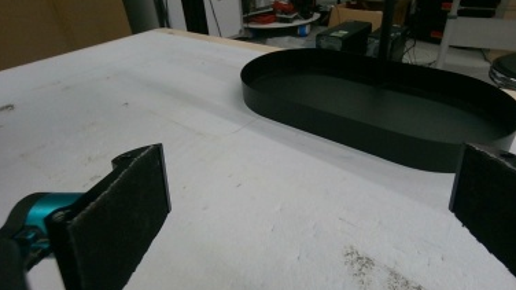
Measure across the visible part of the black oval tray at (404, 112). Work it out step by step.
Real size: about 28.3 cm
Edges: (242, 77), (511, 137)
Apparent size = sqrt((511 - 242)^2 + (137 - 77)^2) = 276 px
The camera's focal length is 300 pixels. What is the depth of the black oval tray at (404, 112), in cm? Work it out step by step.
Depth = focal length * real size / apparent size = 300 * 28.3 / 276 = 30.8 cm
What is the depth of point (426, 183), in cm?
23.2
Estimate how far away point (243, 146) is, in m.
0.285
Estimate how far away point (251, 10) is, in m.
2.733
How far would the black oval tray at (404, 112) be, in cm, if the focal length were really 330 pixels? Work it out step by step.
Depth = focal length * real size / apparent size = 330 * 28.3 / 276 = 33.8 cm
